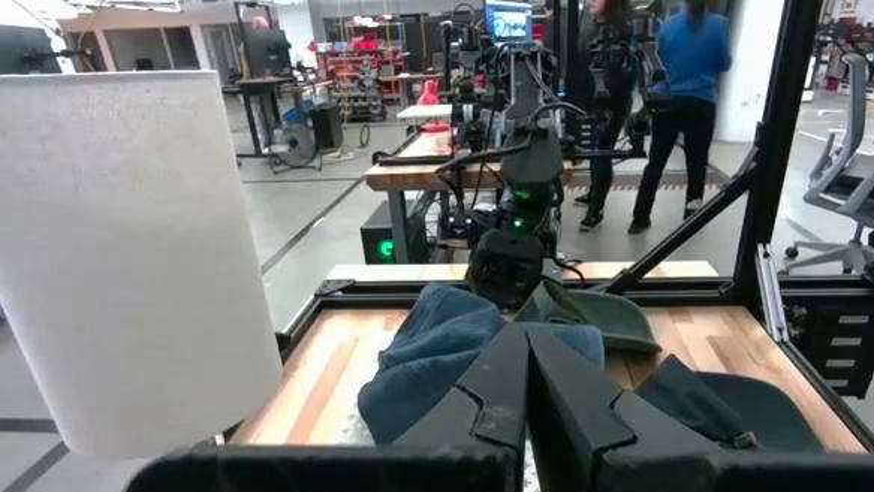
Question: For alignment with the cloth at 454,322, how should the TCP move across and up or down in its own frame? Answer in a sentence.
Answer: To center the cloth at 454,322 on the tool axis, the gripper moves 0.037 m to the left and 0.135 m down.

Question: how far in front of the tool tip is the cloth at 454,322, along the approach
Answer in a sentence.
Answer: Only counting the approach direction, the cloth at 454,322 is forward of the fingertip plane by 0.300 m.

